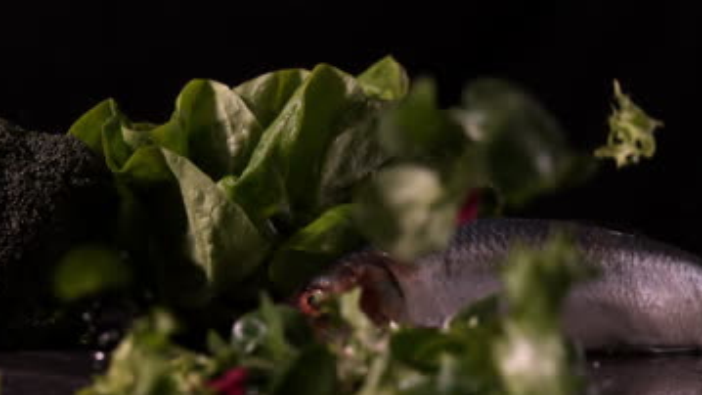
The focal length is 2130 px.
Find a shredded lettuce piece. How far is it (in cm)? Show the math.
Position in the image: (628, 131)
Endpoints: (618, 81), (628, 163)
Apparent size = sqrt((628 - 618)^2 + (163 - 81)^2) = 83 px
Physical size ≈ 3.8 cm
Distance = focal length * physical size / apparent size = 2130 * 3.8 / 83 = 97.5 cm
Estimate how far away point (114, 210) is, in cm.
130.8
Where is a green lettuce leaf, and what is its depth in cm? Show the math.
Position in the image: (298, 147)
Endpoints: (255, 218), (343, 73)
Apparent size = sqrt((343 - 255)^2 + (218 - 73)^2) = 170 px
Physical size ≈ 10.5 cm
Distance = focal length * physical size / apparent size = 2130 * 10.5 / 170 = 131.6 cm
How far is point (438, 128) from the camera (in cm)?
85.4
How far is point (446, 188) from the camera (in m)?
0.83
